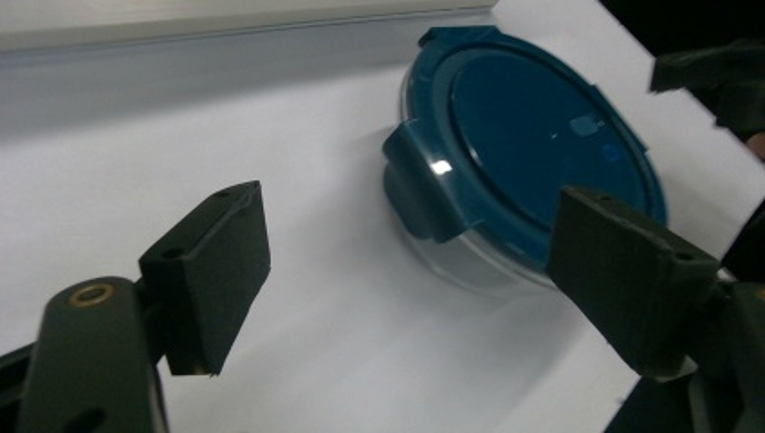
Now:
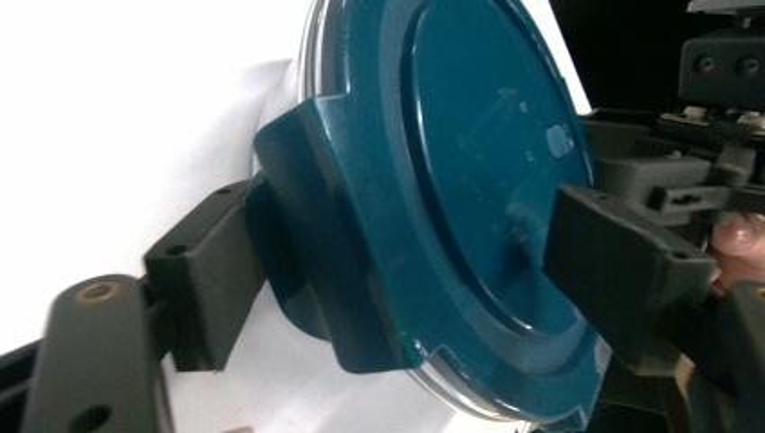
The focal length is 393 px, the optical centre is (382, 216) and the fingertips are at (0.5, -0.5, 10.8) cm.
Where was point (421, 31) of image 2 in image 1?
[454, 87]
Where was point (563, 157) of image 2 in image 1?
[592, 135]
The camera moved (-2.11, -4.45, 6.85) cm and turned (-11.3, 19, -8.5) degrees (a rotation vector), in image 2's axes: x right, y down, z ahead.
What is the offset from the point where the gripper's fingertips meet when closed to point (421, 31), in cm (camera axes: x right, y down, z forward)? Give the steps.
Match in image 1: (454, 87)
Lens distortion: small
Corrected for the turn = (454, 87) rotated by (11.3, -19, 8.5) degrees = (349, 0)
Shift in x = 349 - 421 = -72 px
Pixels from centre = 349 - 382 = -33 px
Depth = (focal length × move right - pixels from centre × move ahead) / shift = (393 × (-2.11) - (-33) × 6.85) / (-72) = (-829.23 - (-226.05)) / (-72) = -603.18 / (-72) = 8.4 cm
Right of the camera = (x - centre x) × depth / focal length = (421 - 382) × 8.4 / 393 = 0.8 cm
Down from the camera = (y - centre y) × depth / focal length = (31 - 216) × 8.4 / 393 = -4.0 cm
From the fingertips = (right, down, depth) - fingertips = (0.8, -4.0, 8.4) - (0.5, -0.5, 10.8) = (0.3, -3.5, -2.4) cm
If I closed now, would that point be between the fingertips? no
